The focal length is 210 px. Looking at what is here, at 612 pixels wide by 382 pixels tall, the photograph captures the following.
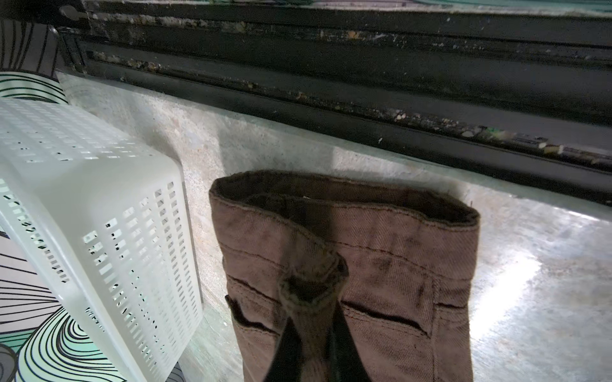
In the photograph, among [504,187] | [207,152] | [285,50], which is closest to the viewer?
[504,187]

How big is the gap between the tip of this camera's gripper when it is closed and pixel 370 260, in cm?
5.6

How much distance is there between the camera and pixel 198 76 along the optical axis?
0.197 metres

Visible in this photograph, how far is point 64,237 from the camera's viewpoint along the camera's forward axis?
5.00 inches

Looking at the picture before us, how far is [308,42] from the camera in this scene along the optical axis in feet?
0.546

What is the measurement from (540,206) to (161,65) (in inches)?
12.01

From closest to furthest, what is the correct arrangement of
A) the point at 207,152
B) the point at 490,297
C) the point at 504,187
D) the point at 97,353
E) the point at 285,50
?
the point at 504,187 < the point at 490,297 < the point at 285,50 < the point at 207,152 < the point at 97,353

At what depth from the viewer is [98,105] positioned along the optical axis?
0.842ft

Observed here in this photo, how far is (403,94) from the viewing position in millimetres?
127

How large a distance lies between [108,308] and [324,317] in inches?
7.71

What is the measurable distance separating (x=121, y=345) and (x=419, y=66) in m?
0.315

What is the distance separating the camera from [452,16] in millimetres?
126

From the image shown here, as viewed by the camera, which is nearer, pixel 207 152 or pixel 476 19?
pixel 476 19

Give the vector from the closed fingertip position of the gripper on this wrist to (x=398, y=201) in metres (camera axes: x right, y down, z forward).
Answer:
(0.051, -0.043, 0.032)

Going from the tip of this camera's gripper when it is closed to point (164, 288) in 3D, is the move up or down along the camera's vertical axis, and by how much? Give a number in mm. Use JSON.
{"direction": "down", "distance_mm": 55}

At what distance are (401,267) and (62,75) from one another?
1.419 ft

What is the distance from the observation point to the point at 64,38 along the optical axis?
272mm

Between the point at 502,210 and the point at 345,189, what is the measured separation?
0.265 ft

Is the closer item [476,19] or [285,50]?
[476,19]

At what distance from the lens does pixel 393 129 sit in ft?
0.439

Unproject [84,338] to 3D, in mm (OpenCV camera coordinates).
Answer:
(-467, 288, 436)

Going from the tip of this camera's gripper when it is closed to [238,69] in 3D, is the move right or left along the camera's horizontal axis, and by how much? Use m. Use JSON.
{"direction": "left", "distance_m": 0.059}

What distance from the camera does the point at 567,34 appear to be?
10.9 centimetres

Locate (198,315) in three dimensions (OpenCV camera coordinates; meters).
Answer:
(-0.180, 0.187, 0.334)

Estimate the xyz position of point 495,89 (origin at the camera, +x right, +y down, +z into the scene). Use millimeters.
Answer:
(105, -53, 124)

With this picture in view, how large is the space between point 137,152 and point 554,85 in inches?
11.97
